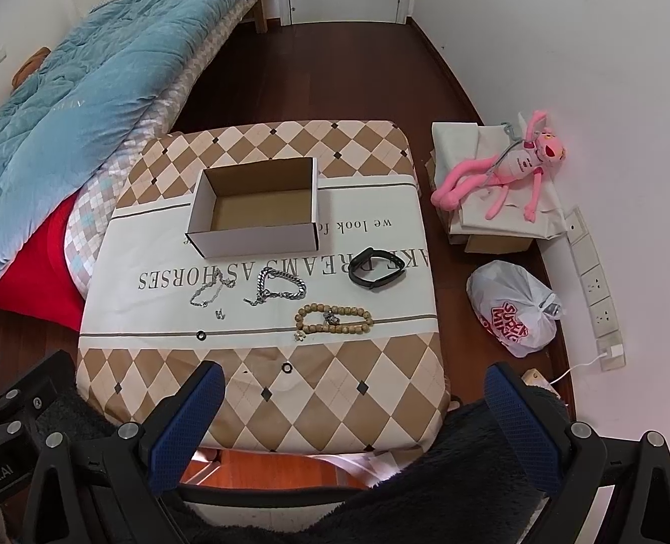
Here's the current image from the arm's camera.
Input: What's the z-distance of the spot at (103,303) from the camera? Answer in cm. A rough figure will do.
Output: 42
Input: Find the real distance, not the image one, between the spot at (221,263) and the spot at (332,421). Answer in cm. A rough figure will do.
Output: 27
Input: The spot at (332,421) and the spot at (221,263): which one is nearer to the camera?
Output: spot at (332,421)
